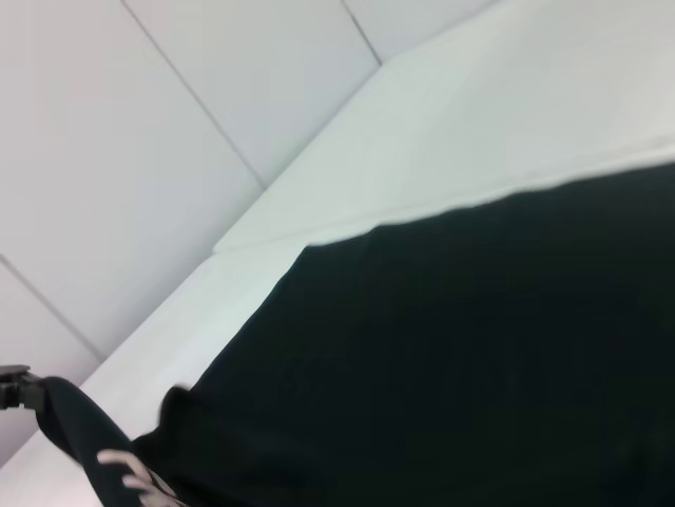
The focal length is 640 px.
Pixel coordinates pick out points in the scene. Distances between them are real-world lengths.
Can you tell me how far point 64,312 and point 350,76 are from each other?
26.96 inches

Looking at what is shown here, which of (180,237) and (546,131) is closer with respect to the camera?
(546,131)

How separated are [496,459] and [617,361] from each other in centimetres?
8.3

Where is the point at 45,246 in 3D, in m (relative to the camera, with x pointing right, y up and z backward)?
(-0.423, 0.012, -0.916)

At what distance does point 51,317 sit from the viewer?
0.920m

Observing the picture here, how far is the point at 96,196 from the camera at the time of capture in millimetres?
958

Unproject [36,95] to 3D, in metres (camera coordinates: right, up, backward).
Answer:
(-0.432, 0.224, -0.907)

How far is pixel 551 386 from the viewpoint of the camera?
35.7 centimetres

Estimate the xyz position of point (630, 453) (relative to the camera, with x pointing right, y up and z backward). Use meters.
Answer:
(0.132, -0.092, -0.298)

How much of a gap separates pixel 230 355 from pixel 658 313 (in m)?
0.413

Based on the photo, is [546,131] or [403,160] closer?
[546,131]

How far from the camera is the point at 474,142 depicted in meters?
0.697

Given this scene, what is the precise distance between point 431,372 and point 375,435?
56mm

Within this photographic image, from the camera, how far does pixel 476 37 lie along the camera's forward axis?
1.021m

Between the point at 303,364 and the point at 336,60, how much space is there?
843 mm

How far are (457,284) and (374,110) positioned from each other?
2.065 ft

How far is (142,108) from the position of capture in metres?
1.001

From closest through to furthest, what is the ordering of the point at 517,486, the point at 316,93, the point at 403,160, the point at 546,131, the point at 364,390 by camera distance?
1. the point at 517,486
2. the point at 364,390
3. the point at 546,131
4. the point at 403,160
5. the point at 316,93

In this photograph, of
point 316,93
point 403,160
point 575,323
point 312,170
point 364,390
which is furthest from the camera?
point 316,93

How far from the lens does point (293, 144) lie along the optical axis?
117.4cm

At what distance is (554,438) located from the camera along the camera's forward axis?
329 mm

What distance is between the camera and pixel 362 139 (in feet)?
3.186
